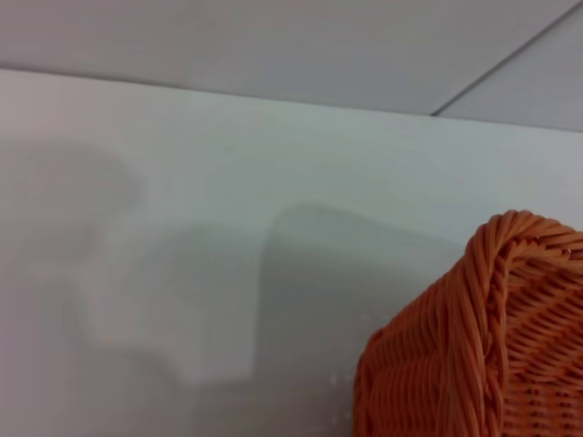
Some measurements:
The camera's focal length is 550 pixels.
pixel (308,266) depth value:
28.5 centimetres
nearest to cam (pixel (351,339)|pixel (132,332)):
pixel (132,332)
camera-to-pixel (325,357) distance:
26.8 centimetres
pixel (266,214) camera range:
28.7 centimetres
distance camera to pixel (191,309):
25.0 centimetres
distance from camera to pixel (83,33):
25.2 centimetres
